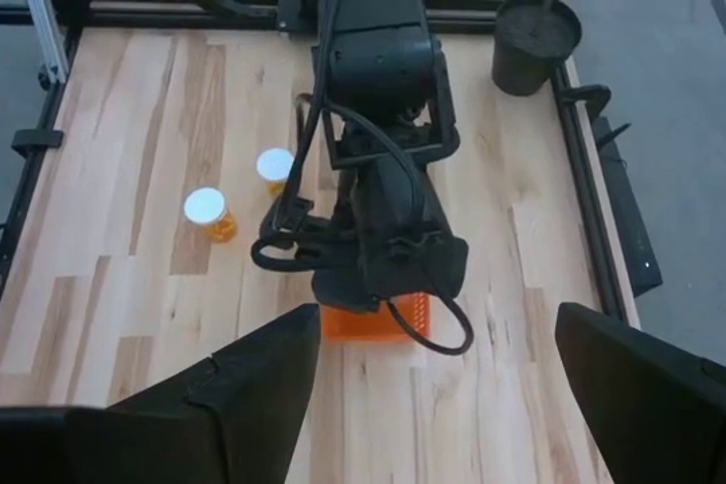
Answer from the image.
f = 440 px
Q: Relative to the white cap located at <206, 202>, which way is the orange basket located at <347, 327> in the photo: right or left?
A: right
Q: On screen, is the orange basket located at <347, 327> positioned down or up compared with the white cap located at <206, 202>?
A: down
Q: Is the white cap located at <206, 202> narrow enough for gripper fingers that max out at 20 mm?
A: no
